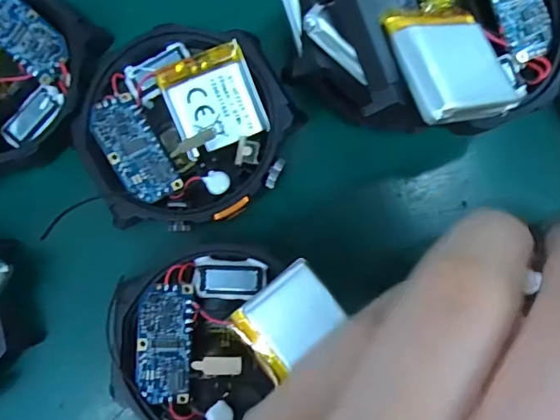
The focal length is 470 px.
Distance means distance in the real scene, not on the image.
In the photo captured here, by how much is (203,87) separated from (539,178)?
0.297 feet

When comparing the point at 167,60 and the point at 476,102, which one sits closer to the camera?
the point at 476,102

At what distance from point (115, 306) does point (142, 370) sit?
0.053ft

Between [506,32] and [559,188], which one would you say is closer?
[506,32]

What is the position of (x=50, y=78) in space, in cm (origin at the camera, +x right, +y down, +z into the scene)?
(-5.7, -3.3, 11.8)

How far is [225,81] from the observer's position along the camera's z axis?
0.370 feet

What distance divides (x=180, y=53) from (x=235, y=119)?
23 mm

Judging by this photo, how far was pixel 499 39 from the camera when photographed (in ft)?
0.316

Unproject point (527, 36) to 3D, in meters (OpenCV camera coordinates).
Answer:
(0.052, -0.036, 0.097)

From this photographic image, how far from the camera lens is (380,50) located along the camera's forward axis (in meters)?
0.085

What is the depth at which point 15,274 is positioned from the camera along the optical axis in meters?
0.112

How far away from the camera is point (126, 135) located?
11.4 cm

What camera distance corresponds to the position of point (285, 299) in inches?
4.06

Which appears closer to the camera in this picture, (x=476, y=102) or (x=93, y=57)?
(x=476, y=102)

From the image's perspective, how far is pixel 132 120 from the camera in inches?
4.55

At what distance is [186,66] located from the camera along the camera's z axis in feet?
0.367

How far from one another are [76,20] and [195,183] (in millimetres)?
50

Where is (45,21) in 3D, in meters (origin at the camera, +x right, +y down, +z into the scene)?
(-0.058, -0.047, 0.118)

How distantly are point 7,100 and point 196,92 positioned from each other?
52 mm

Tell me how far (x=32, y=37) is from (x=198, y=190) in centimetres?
5.6

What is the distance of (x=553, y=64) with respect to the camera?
9.6 cm
